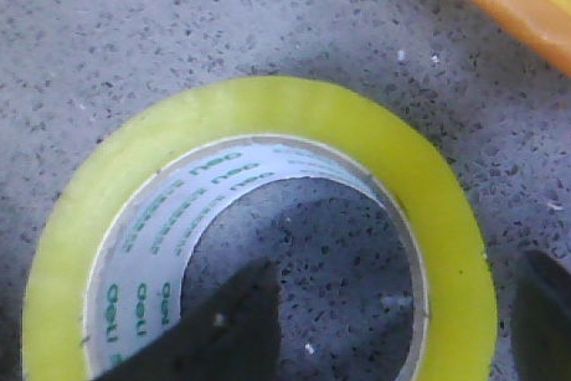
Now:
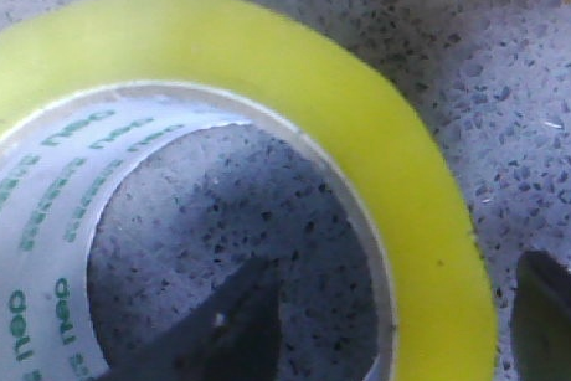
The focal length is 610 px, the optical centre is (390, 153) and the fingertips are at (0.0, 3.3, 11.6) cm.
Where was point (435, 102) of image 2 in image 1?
[460, 172]
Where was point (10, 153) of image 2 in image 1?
[172, 175]
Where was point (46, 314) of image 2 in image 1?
[155, 308]
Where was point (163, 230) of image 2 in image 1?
[244, 254]
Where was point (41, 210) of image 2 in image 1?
[169, 224]
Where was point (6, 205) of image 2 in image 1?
[154, 215]
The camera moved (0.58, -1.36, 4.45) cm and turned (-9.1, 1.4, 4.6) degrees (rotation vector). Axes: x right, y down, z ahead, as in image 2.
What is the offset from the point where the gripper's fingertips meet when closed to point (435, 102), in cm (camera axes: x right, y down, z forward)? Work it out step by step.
Same point in image 1: (460, 172)
Lens distortion: small
Corrected for the turn = (460, 172) rotated by (9.1, -1.4, -4.6) degrees = (443, 70)
Disparity in y = 70 - 102 = -32 px
Pixels from centre = 70 - 153 = -83 px
Depth = (focal length · move down - pixels from centre · move ahead) / disparity = (610 · (-1.36) - (-83) · 4.45) / (-32) = (-829.6 - (-369.35)) / (-32) = -460.25 / (-32) = 14.4 cm
Right of the camera = (x - centre x) · depth / focal length = (435 - 390) · 14.4 / 610 = 1.1 cm
Down from the camera = (y - centre y) · depth / focal length = (102 - 153) · 14.4 / 610 = -1.2 cm
From the fingertips = (right, down, depth) - fingertips = (1.1, -1.2, 14.4) - (0.0, 3.3, 11.6) = (1.1, -4.5, 2.8) cm
Would the fingertips close on that exact spot? no
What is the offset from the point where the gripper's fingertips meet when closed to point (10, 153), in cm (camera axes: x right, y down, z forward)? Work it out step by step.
Same point in image 1: (172, 175)
Lens distortion: small
Corrected for the turn = (172, 175) rotated by (9.1, -1.4, -4.6) degrees = (153, 96)
Disparity in x = 153 - 10 = 143 px
Pixels from centre = 153 - 390 = -237 px
Depth = (focal length · move right - pixels from centre · move ahead) / disparity = (610 · 0.58 - (-237) · 4.45) / 143 = (353.8 - (-1054.65)) / 143 = 1408.45 / 143 = 9.8 cm
Right of the camera = (x - centre x) · depth / focal length = (10 - 390) · 9.8 / 610 = -6.1 cm
Down from the camera = (y - centre y) · depth / focal length = (153 - 153) · 9.8 / 610 = 0.0 cm
From the fingertips = (right, down, depth) - fingertips = (-6.1, 0.0, 9.8) - (0.0, 3.3, 11.6) = (-6.1, -3.3, -1.8) cm
Would the fingertips close on that exact spot? no
